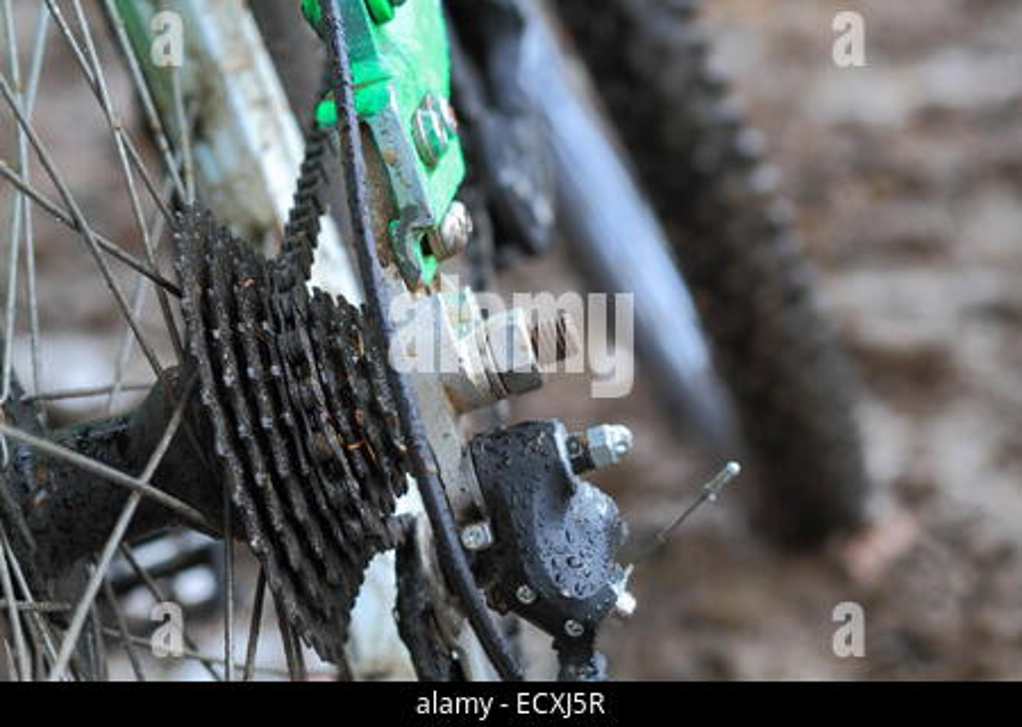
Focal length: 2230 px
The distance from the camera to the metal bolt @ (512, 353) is 460 mm.
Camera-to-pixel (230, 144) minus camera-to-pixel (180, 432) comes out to 90 mm.
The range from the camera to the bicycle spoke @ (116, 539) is 463 mm.
